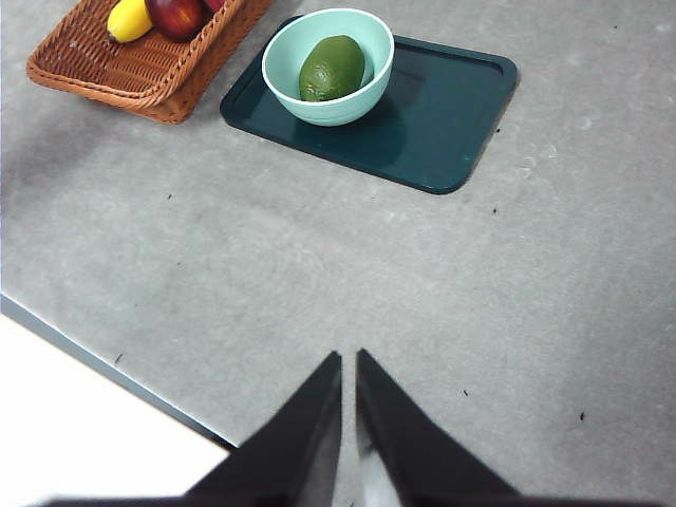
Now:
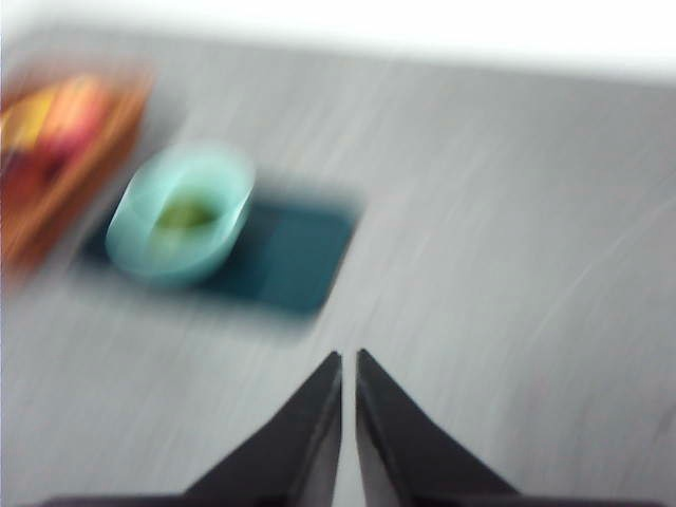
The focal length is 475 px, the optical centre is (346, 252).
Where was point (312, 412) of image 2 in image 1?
on the gripper
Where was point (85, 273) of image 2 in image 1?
[237, 111]
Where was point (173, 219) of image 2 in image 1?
[327, 63]
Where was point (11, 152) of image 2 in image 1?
out of view
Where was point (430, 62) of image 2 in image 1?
out of view
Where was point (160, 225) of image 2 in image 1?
[312, 69]
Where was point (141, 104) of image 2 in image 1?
out of view
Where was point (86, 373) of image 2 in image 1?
[236, 207]
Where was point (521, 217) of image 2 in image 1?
out of view
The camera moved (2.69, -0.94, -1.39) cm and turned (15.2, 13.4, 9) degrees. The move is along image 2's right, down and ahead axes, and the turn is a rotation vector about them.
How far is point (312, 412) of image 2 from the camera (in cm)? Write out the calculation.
Match in image 1: it moves with the camera, so can't triangulate
Estimated depth: about 8.9 cm
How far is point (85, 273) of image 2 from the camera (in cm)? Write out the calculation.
Match in image 1: (237, 111)
Lens distortion: small
Corrected for the turn = (237, 111) rotated by (-15.2, -13.4, -9) degrees = (105, 263)
Disparity in x = 105 - 85 = 20 px
Pixels from centre = 105 - 346 = -241 px
Depth = (focal length * move right - pixels from centre * move ahead) / disparity = (475 * 2.69 - (-241) * (-1.39)) / 20 = (1277.75 - 334.99) / 20 = 942.76 / 20 = 47.1 cm
